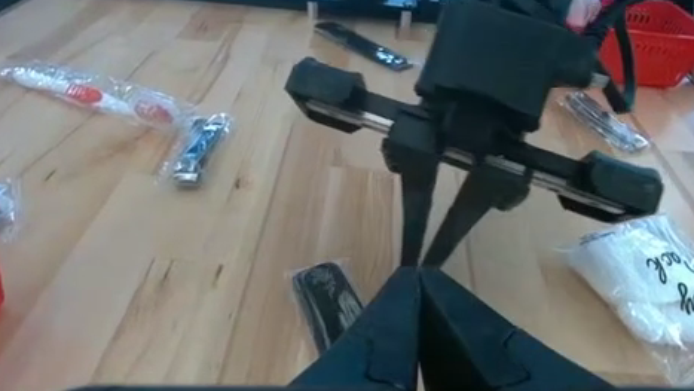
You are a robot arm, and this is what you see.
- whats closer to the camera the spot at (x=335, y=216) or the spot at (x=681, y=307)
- The spot at (x=681, y=307)
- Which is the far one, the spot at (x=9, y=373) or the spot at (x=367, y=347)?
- The spot at (x=9, y=373)
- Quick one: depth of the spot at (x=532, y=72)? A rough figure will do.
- About 8 inches
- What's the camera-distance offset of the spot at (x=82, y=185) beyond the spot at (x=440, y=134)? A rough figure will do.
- About 3 inches
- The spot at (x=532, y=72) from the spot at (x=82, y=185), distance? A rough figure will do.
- About 11 inches
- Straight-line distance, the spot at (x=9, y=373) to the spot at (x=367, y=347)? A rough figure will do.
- About 9 inches
